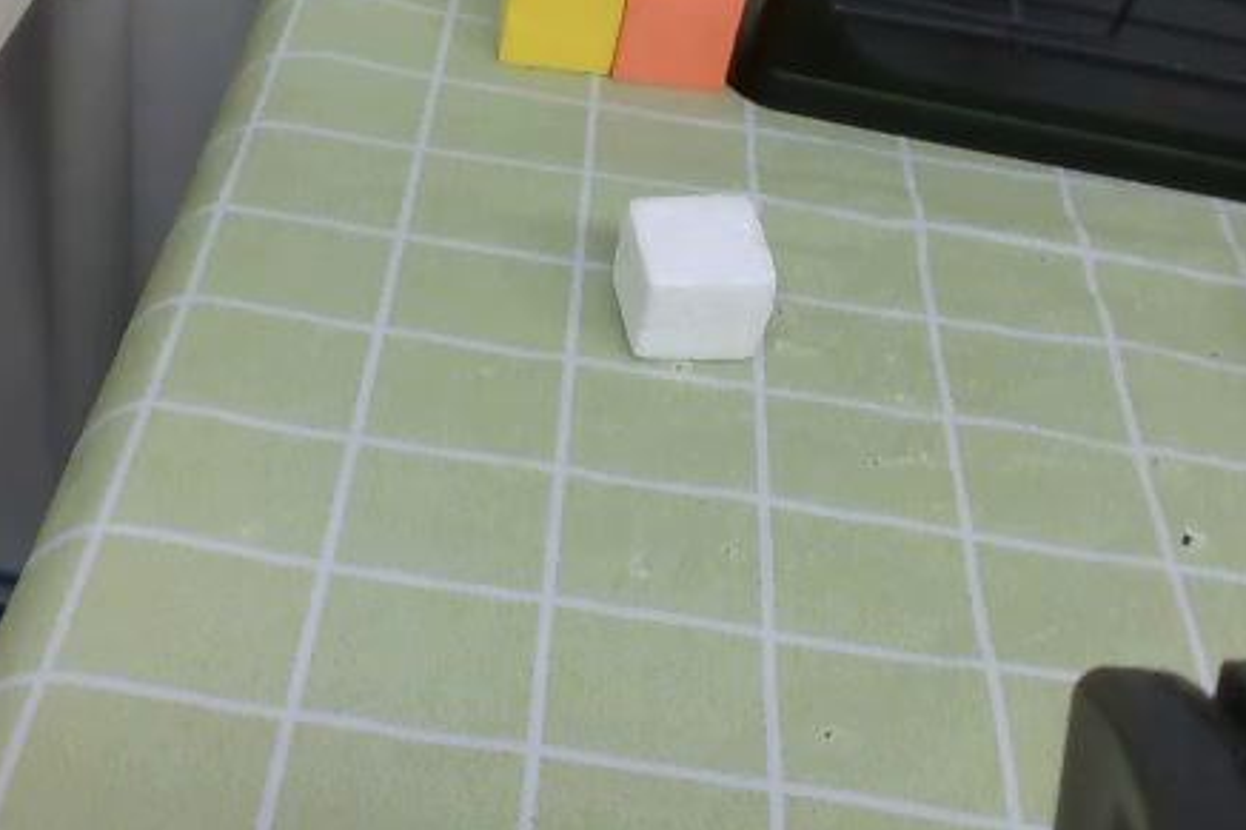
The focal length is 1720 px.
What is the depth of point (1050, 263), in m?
0.51
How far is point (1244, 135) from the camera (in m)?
0.55
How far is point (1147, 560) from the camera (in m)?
0.42
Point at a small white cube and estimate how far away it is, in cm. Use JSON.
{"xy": [694, 263], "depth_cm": 44.0}
